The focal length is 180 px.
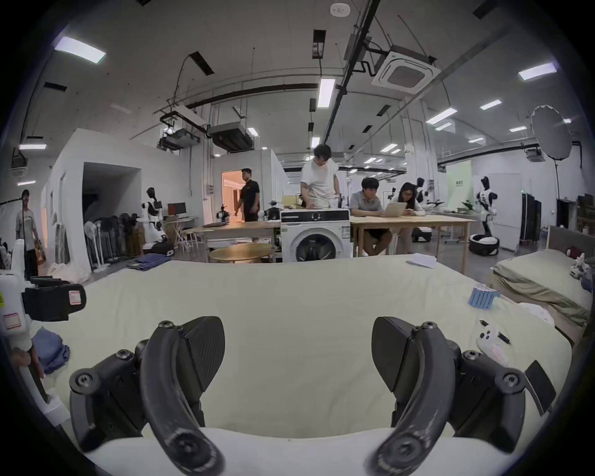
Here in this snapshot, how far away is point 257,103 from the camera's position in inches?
216.08

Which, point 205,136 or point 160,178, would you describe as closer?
point 160,178

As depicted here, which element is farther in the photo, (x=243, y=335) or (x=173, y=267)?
(x=173, y=267)

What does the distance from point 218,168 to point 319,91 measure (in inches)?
185.80

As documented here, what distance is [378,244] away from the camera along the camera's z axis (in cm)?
213.1

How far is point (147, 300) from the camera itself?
19.43 inches

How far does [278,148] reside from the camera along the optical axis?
7951 millimetres

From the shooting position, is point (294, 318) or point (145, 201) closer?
point (294, 318)

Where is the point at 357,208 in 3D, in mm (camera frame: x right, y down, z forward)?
(777, -392, 2191)

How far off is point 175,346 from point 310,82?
5.220 m

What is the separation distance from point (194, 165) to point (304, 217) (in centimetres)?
591.7

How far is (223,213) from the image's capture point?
352.9 centimetres

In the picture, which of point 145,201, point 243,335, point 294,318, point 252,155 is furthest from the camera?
point 252,155

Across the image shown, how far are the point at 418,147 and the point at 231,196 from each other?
7.491 m

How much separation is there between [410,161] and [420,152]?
560mm

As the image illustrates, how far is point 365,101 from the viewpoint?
534.6cm

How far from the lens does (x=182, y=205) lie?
4904 millimetres

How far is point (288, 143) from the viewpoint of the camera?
7.831 meters

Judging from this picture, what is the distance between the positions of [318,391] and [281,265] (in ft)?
2.452

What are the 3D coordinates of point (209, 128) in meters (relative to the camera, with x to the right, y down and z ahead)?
(-2.773, -3.452, 4.400)

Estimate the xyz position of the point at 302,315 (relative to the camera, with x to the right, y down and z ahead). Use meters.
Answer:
(0.016, 0.225, 0.479)

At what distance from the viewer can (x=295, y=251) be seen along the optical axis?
150.3cm

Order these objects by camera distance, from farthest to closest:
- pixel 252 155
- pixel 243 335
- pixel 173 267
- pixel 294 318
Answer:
1. pixel 252 155
2. pixel 173 267
3. pixel 294 318
4. pixel 243 335
